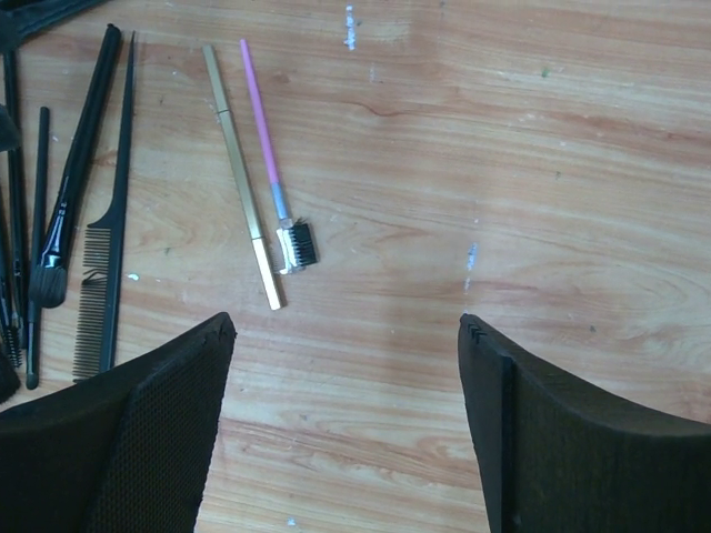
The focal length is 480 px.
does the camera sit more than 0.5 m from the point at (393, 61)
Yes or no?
No

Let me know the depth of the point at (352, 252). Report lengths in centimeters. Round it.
Approximately 26 cm

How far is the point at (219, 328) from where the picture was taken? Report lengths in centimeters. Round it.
Approximately 13 cm

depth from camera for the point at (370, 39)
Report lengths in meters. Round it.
Approximately 0.26 m

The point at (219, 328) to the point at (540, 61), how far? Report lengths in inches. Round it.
Approximately 9 in

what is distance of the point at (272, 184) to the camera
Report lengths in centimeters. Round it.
Approximately 26 cm

